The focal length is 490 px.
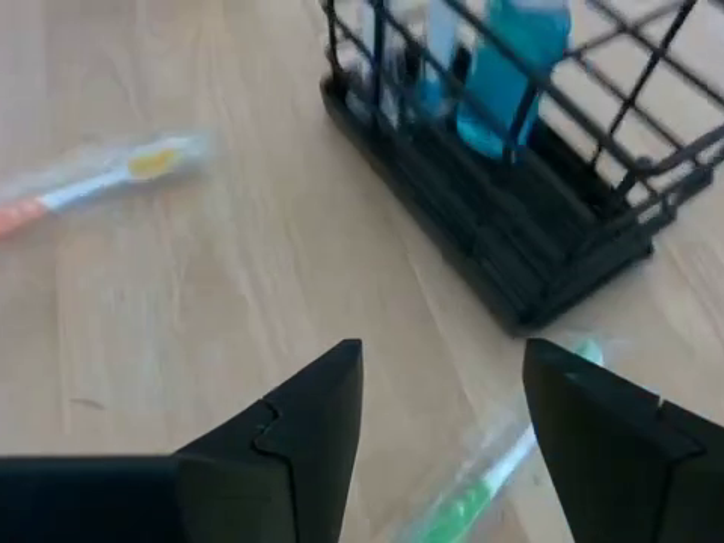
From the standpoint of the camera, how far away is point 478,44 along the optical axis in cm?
18.7

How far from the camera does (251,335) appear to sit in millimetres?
194

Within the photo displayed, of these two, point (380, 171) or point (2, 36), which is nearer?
point (380, 171)

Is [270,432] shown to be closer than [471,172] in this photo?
Yes

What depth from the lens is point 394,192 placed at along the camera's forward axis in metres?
0.222

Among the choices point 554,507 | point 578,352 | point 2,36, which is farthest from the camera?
point 2,36

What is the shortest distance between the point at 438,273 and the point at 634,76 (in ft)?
0.568

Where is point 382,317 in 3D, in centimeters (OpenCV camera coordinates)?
(0.9, 1.9, 19.7)

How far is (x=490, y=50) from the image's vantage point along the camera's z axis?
180mm

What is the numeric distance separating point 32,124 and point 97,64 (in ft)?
0.154

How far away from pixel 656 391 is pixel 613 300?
40 mm

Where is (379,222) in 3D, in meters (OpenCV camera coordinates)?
(0.008, -0.022, 0.218)

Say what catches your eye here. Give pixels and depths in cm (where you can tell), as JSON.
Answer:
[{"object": "wrapped green toothbrush", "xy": [481, 481], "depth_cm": 16.8}, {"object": "orange toothbrush", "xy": [47, 204], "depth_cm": 21.9}, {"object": "teal toothpaste tube", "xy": [513, 56]}]

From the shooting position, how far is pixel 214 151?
23.6 centimetres

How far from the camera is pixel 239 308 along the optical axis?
0.653 feet

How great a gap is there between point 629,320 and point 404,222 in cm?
10.4

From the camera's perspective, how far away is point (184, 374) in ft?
0.613

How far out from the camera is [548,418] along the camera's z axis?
0.089 m
